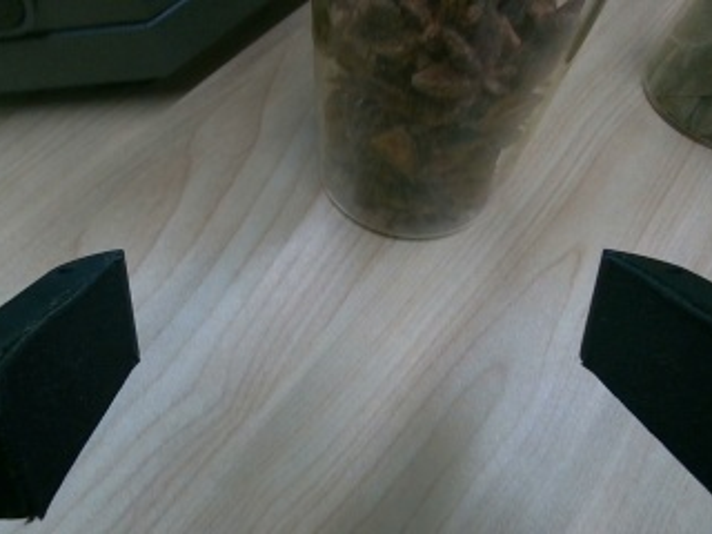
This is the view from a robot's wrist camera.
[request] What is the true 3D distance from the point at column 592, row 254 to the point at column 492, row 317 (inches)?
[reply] 1.7
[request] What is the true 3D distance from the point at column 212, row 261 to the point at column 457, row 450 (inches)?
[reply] 3.7
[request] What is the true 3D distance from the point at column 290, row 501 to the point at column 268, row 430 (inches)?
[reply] 0.8
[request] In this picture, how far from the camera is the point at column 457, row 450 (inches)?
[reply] 5.3
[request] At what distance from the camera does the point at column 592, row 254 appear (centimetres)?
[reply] 16.5
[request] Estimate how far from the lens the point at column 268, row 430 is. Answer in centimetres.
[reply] 13.6
